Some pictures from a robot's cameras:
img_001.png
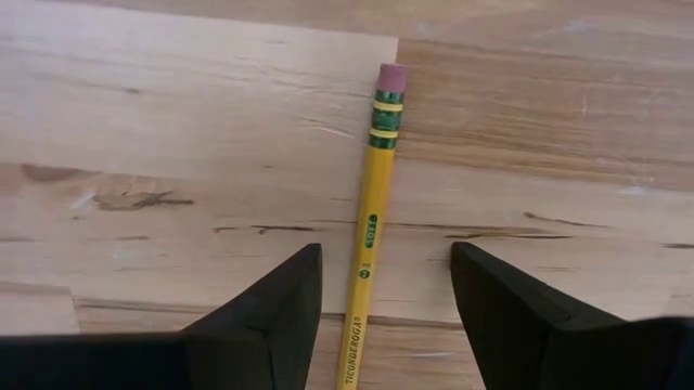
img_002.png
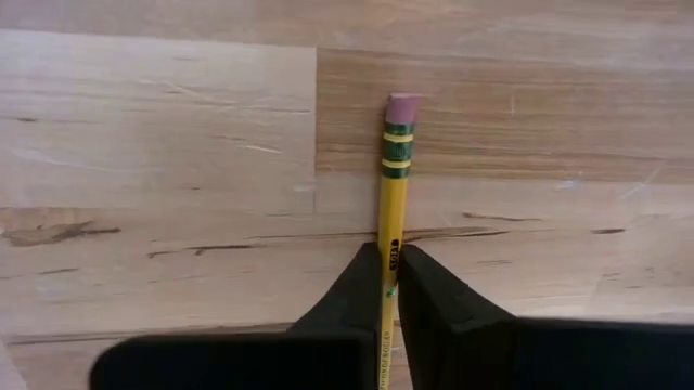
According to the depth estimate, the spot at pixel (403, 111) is 0.078 m from the camera.
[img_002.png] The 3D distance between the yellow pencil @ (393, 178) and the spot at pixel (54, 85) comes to 0.074 m.
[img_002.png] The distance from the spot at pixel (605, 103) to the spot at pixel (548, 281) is 0.055 m.
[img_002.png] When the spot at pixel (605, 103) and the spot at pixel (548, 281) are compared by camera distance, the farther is the spot at pixel (548, 281).
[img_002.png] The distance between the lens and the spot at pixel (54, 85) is 0.071 m.
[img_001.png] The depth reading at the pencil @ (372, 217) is 0.089 m.
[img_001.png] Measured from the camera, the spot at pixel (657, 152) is 0.086 m away.
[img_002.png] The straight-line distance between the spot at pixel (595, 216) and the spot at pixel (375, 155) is 0.069 m.
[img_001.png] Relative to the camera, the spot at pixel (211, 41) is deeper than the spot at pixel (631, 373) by 0.034 m.
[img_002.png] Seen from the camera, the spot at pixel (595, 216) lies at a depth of 0.101 m.
